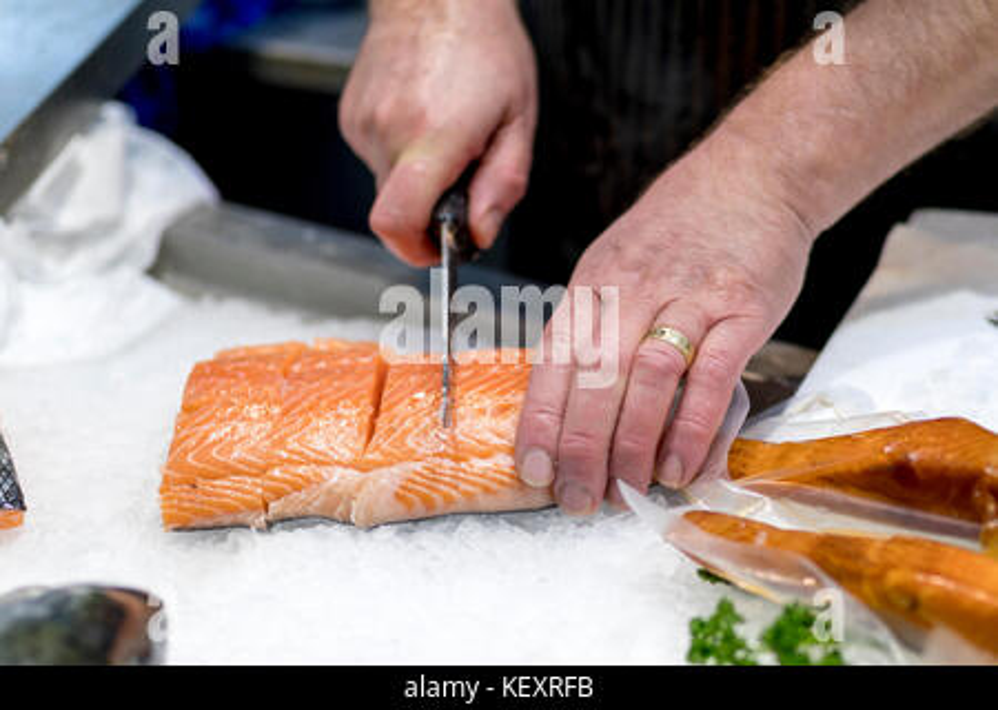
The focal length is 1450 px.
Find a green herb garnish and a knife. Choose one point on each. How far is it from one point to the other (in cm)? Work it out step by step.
Green herb garnish: at (772, 640), depth ≈ 64.4 cm
Knife: at (451, 260), depth ≈ 83.1 cm
Gap in the image plane ≈ 23.5 cm
Depth gap = 83.1 - 64.4 = 18.7 cm
Distance = √(gap in the image plane² + depth gap²) = √(23.5² + 18.7²) = 30.0 cm
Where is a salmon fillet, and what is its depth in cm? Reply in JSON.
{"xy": [342, 438], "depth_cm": 75.3}
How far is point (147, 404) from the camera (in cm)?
83.7
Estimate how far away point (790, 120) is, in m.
0.750
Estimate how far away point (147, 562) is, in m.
0.720
